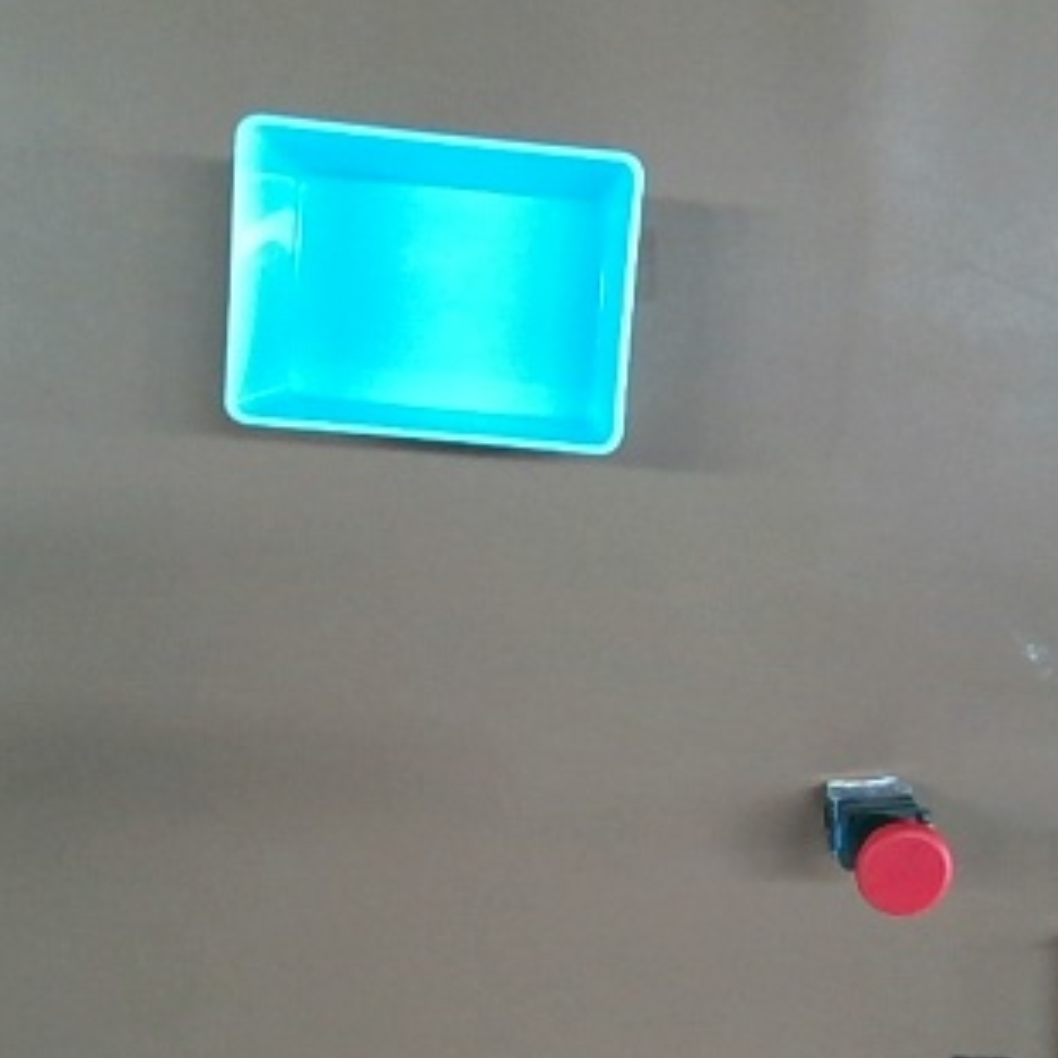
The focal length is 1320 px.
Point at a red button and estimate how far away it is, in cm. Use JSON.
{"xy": [900, 869], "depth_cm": 51.5}
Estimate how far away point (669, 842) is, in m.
0.59
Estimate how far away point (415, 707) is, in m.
0.57
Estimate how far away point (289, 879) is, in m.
0.57
